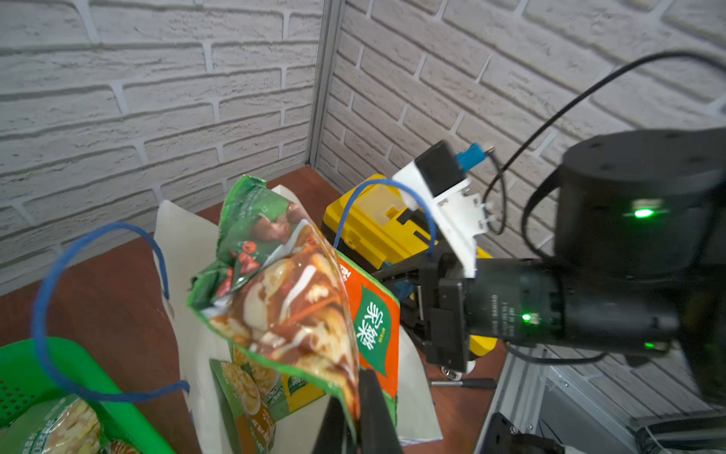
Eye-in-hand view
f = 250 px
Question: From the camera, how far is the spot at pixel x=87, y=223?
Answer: 45.2 centimetres

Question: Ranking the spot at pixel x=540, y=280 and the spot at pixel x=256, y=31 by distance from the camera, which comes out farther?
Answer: The spot at pixel x=256, y=31

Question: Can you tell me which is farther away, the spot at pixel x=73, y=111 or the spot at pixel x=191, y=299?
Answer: The spot at pixel x=73, y=111

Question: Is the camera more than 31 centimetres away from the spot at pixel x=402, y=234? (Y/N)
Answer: Y

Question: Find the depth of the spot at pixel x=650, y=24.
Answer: 31.1 centimetres

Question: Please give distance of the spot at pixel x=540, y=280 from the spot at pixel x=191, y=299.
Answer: 18.6 centimetres

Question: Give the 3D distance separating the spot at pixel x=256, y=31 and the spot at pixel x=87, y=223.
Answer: 44.7 centimetres

